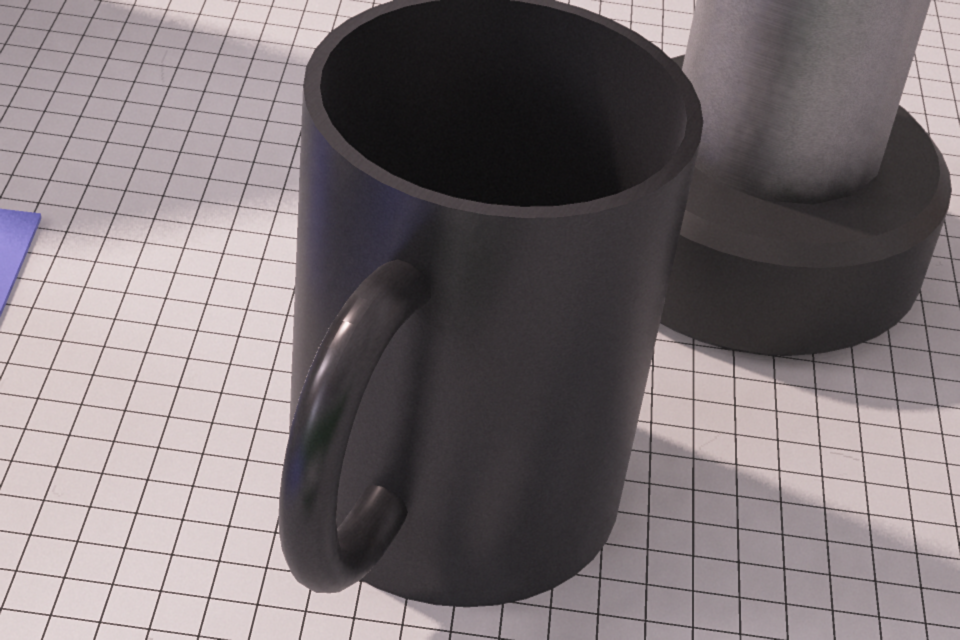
the spot at <716, 265> camera distance: 403 mm.
the mug @ <477, 292>-the spot at <304, 40> closer to camera: The mug @ <477, 292>.
the spot at <462, 30> depth: 344 mm.
the spot at <514, 421> distance to camera: 320 mm.
